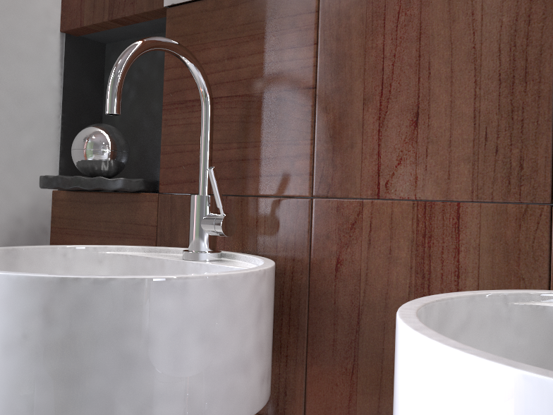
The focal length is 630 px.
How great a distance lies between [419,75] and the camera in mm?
774

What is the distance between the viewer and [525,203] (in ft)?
2.31

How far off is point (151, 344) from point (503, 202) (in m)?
0.42

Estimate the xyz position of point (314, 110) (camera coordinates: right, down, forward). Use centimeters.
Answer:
(5, -14, 87)

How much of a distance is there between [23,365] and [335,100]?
1.64 ft

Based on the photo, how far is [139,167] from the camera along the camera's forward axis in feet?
4.17

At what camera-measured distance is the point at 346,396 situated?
2.73ft

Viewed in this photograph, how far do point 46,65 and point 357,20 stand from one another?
694 mm

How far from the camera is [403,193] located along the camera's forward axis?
0.78 metres

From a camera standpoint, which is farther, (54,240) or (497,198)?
(54,240)

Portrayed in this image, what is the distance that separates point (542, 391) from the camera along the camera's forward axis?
30cm

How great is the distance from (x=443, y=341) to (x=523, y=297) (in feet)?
0.91

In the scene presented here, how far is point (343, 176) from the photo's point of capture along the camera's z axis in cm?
84

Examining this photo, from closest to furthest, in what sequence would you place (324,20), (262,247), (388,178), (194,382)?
(194,382) → (388,178) → (324,20) → (262,247)

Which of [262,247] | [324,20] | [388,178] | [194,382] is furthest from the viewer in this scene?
[262,247]

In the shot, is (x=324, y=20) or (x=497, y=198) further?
(x=324, y=20)

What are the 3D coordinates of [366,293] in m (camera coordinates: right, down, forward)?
(0.12, 0.11, 0.82)

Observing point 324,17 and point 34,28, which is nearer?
point 324,17

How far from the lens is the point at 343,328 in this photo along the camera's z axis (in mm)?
835

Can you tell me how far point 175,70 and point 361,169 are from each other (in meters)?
0.40

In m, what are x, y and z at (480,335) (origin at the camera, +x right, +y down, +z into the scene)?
(0.19, 0.12, 0.58)

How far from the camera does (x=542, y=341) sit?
0.60m

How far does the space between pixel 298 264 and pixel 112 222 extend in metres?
0.42
